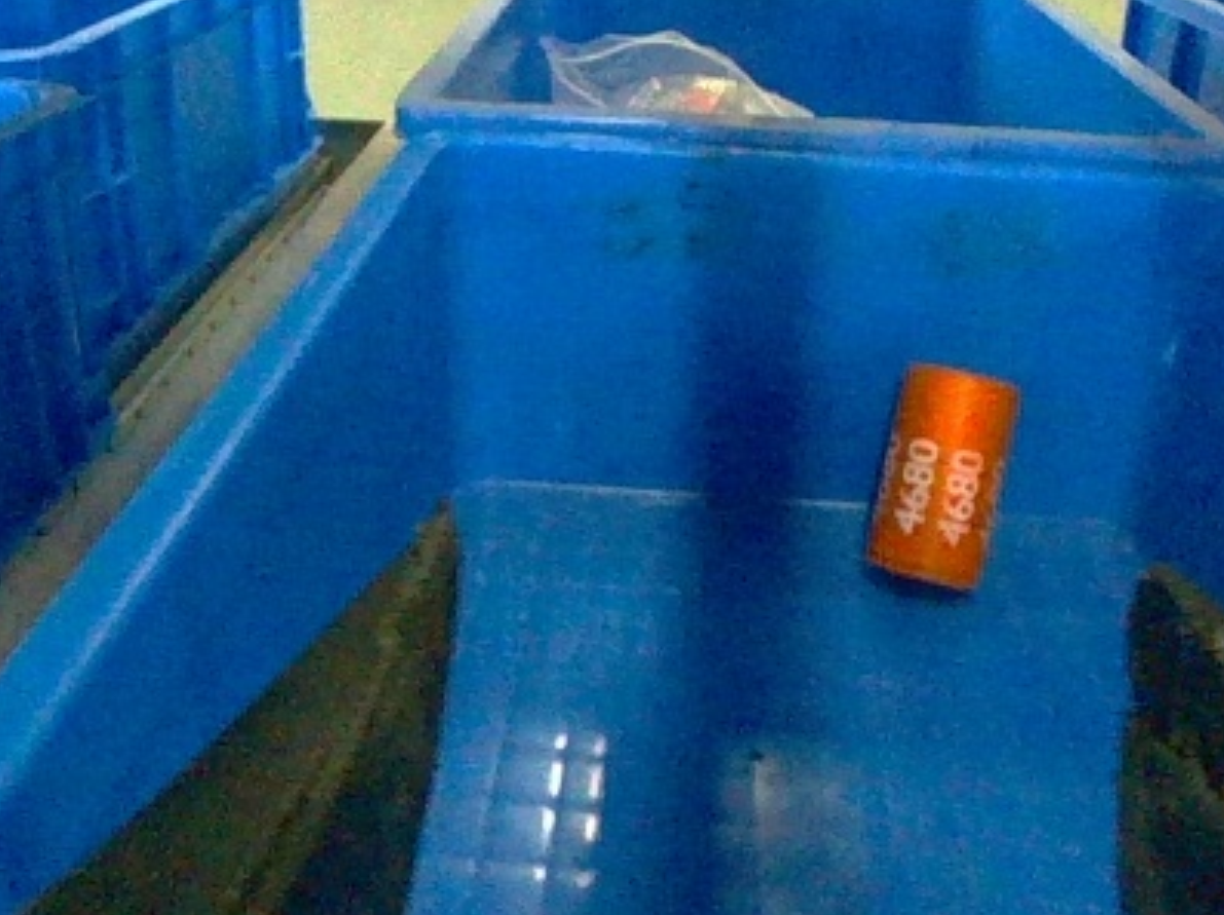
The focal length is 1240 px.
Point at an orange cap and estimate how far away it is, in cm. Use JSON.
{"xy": [944, 479], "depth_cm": 45.7}
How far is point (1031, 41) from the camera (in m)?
0.77
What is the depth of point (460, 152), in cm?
47.9
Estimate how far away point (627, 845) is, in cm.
37.4
